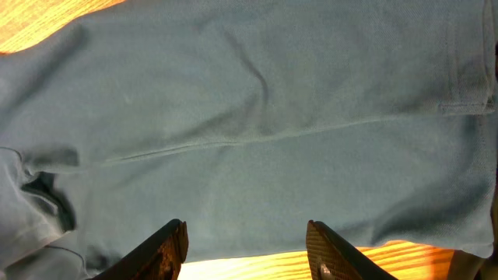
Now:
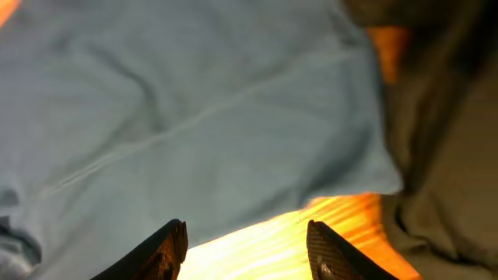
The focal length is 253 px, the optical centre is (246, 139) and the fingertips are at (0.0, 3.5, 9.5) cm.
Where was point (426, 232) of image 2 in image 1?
out of view
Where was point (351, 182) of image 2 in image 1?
[444, 234]
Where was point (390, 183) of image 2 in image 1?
[487, 246]
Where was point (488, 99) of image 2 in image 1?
out of view
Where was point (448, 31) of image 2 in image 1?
out of view
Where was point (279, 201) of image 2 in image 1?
[353, 232]
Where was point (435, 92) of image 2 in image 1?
out of view
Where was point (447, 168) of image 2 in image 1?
out of view
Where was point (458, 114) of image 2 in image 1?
out of view
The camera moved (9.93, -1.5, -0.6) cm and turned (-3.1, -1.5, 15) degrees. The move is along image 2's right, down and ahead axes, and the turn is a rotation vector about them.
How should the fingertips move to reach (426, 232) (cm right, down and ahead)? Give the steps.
In image 1: out of view, so can't triangulate
Depth: about 23.4 cm
Right of the camera: about 16.9 cm
Down from the camera: about 8.8 cm
Offset = (right, down, depth) - fingertips = (16.9, 8.8, 23.4) - (0.0, 3.5, 9.5) = (16.9, 5.3, 13.9) cm
Is that point where the fingertips would close? no
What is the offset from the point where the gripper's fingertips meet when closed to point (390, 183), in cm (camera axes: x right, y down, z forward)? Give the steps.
In image 1: (487, 246)
Lens distortion: small
With the camera's turn undone = (487, 246) rotated by (3.1, 1.5, -15) degrees = (514, 166)
Parallax in x = 514 - 390 = 124 px
Pixels from centre = 514 - 246 = 268 px
Depth = (focal length * move right - pixels from centre * move ahead) / parallax = (253 * 9.93 - 268 * (-0.6)) / 124 = (2512.29 - (-160.8)) / 124 = 2673.09 / 124 = 21.6 cm
Right of the camera = (x - centre x) * depth / focal length = (390 - 246) * 21.6 / 253 = 12.3 cm
Down from the camera = (y - centre y) * depth / focal length = (183 - 139) * 21.6 / 253 = 3.8 cm
Offset = (right, down, depth) - fingertips = (12.3, 3.8, 21.6) - (0.0, 3.5, 9.5) = (12.3, 0.3, 12.1) cm
Is that point where the fingertips would close? no
